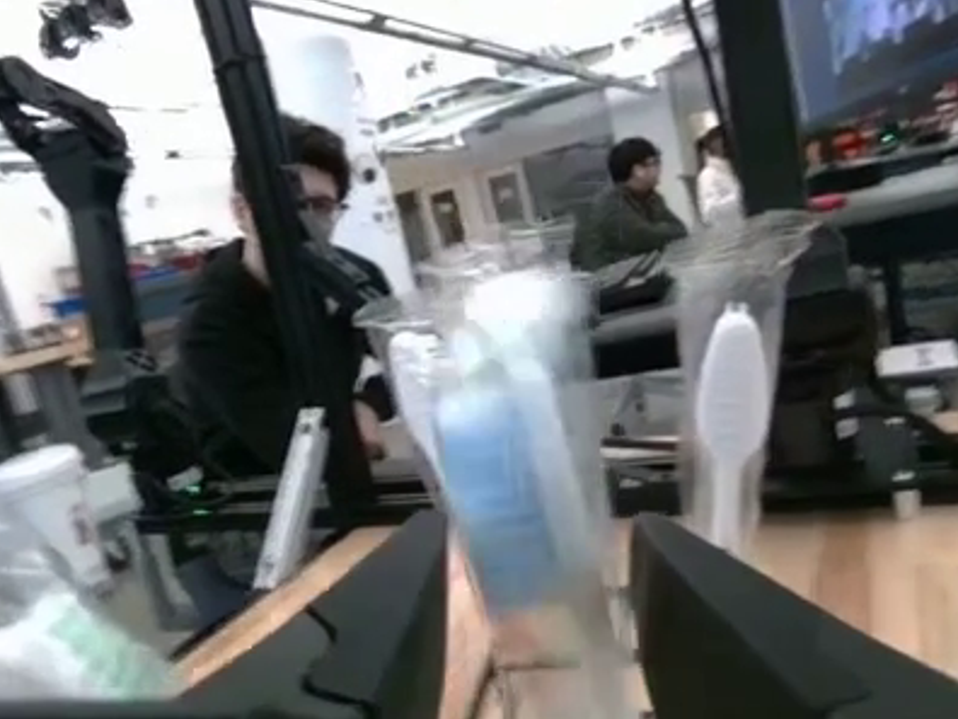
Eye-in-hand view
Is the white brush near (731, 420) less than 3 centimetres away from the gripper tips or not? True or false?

false

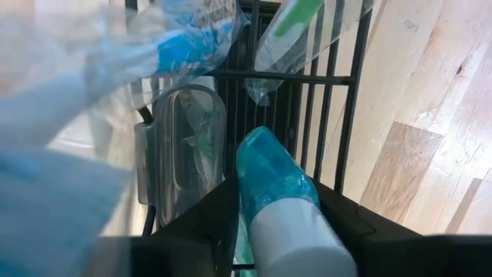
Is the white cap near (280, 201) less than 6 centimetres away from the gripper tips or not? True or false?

true

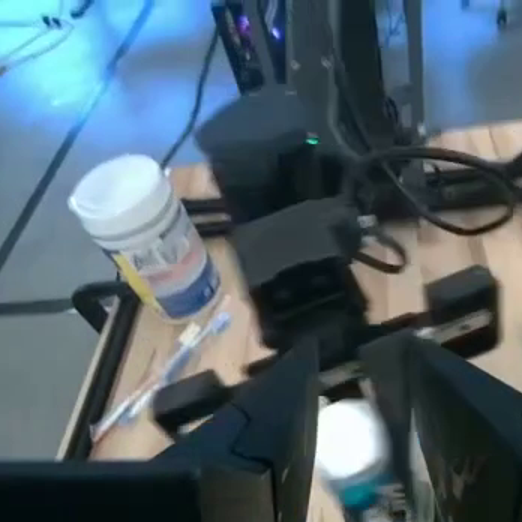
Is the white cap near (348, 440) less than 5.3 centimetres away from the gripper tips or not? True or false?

false

